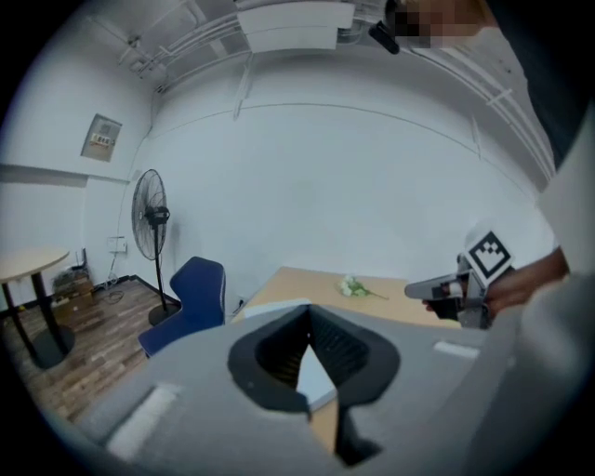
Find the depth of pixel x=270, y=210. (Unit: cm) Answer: 101.9 cm
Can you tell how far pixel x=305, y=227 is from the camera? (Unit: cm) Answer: 100.2 cm
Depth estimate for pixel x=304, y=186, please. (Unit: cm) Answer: 98.1 cm
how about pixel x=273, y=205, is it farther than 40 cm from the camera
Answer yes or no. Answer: Yes
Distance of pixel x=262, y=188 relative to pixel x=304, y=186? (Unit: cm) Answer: 31.8 cm
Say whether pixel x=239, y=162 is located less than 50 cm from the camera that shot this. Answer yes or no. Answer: No
